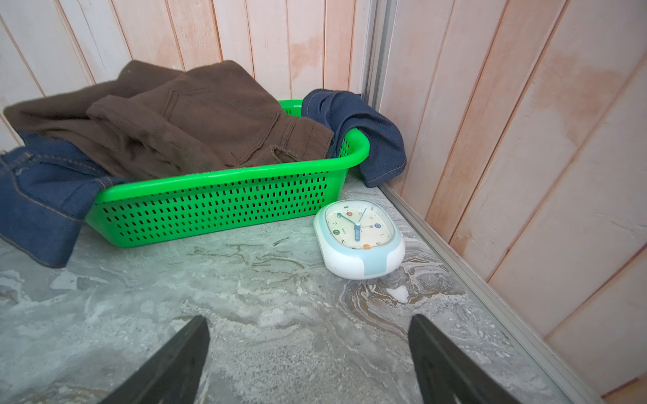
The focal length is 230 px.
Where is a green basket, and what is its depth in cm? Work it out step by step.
Pixel: (224, 206)
Edge pixels: (94, 229), (353, 166)
Span in pixels = √((353 - 94)² + (229 - 166)²) = 267 px
Real span ≈ 27.9 cm
Depth = focal length × real span / span in pixels = 230 × 27.9 / 267 = 24.0 cm
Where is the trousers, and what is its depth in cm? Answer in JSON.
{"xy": [195, 115], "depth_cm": 30.2}
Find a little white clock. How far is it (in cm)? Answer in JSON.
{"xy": [359, 237], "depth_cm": 25.2}
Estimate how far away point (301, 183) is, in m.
0.267
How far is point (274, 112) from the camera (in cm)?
34.8
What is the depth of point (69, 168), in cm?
23.0
